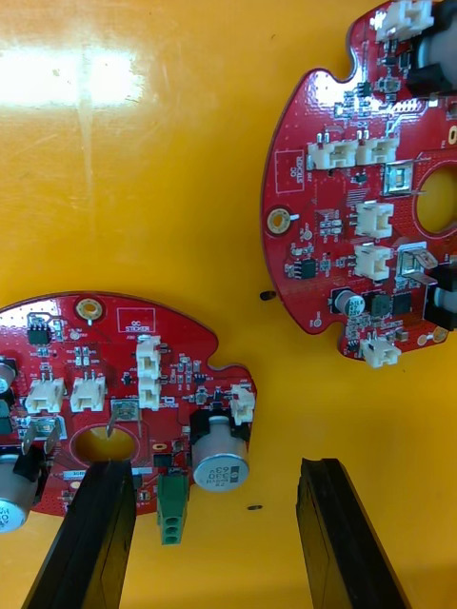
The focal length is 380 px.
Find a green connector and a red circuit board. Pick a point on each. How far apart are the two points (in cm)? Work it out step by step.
Green connector: pixel (171, 496), depth ≈ 12.2 cm
Red circuit board: pixel (427, 136), depth ≈ 9.5 cm
Offset in the image plane ≈ 12.7 cm
Depth offset = 12.2 − 9.5 = 2.7 cm
Straight-line distance = √(offset in the image plane² + depth offset²) = √(12.7² + 2.7²) = 13.0 cm
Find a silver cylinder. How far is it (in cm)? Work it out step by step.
Pixel: (218, 460)
Opposite edges: (217, 416), (222, 491)
Size in pixels = √((222 − 217)² + (491 − 416)²) = 75 px
Physical size ≈ 2.1 cm
Depth = focal length × physical size ÷ size in pixels = 380 × 2.1 ÷ 75 = 10.6 cm
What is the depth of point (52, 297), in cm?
9.3
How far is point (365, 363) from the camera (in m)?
0.13
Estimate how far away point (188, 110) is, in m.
0.10
